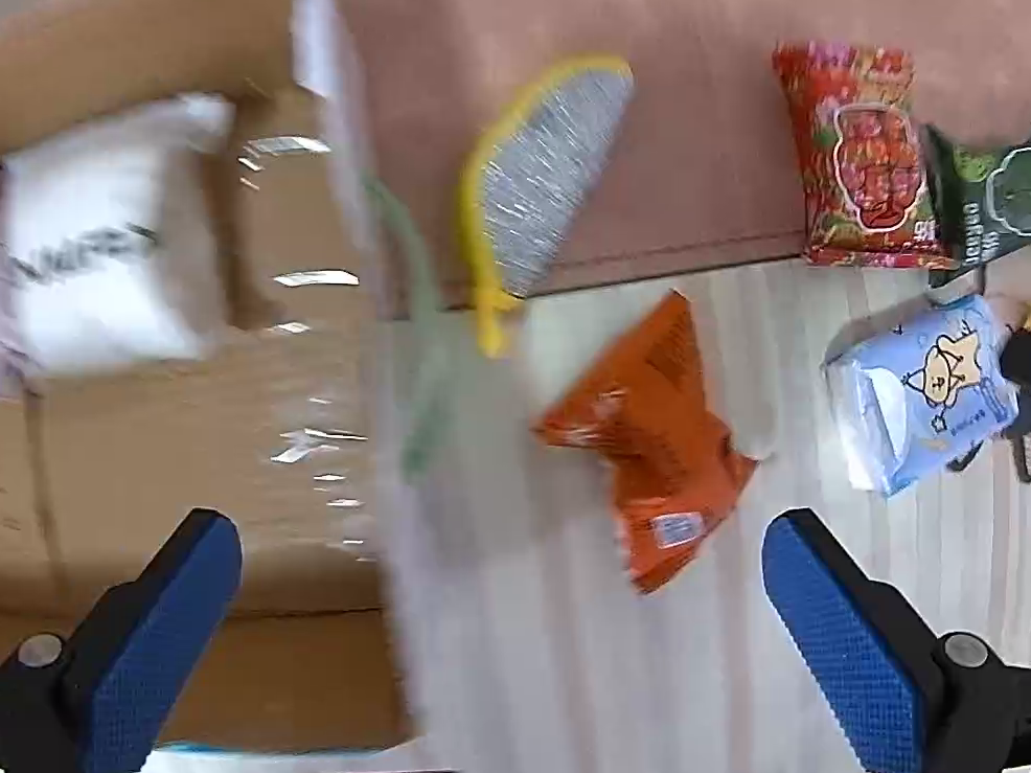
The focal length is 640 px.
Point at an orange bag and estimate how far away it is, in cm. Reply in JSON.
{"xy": [636, 410], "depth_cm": 24.3}
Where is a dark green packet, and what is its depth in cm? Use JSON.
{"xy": [1007, 198], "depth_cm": 23.9}
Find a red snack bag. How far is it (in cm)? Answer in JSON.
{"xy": [856, 136], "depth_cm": 24.4}
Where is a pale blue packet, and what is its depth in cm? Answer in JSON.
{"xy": [920, 391], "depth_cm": 24.7}
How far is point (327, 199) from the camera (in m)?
0.260
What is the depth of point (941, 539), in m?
0.265
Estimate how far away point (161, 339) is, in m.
0.213
